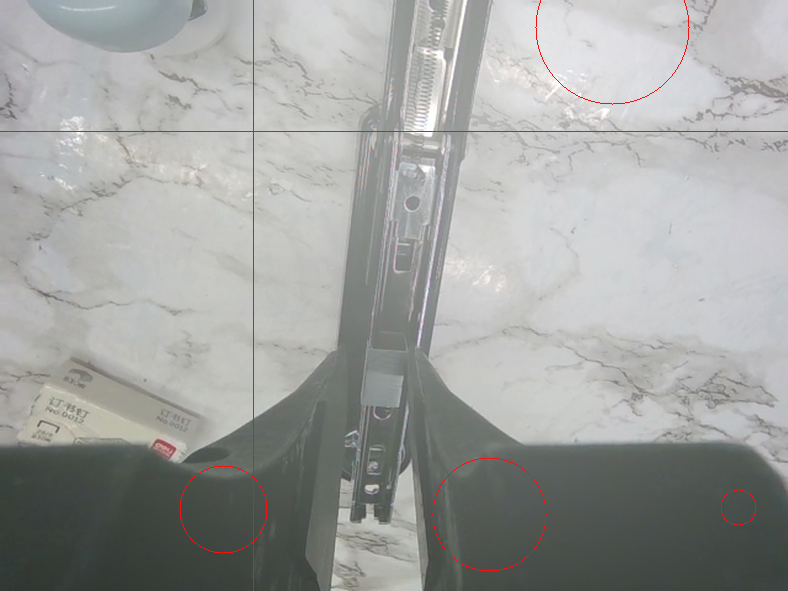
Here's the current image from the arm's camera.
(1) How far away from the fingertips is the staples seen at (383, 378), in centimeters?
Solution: 0.8cm.
